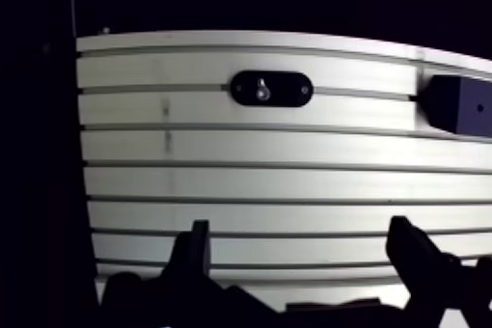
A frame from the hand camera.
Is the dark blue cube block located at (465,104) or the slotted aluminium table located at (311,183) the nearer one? dark blue cube block
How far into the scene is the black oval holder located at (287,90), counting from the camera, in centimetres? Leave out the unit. 44.8
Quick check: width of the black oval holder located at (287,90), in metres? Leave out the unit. 0.046
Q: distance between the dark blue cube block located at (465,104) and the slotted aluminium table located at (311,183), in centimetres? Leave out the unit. 23.5
